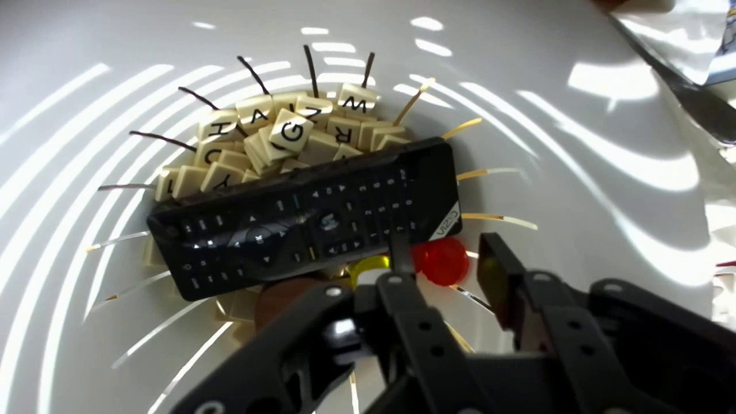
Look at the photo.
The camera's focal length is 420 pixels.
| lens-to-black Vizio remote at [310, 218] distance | 22 centimeters. |
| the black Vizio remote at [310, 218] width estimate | 5 centimeters. |
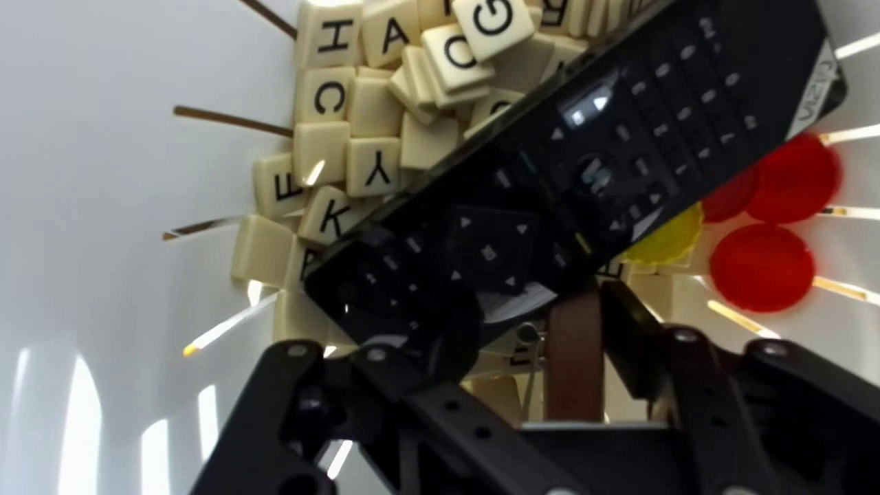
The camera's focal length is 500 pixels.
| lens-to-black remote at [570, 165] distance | 14 centimeters. |
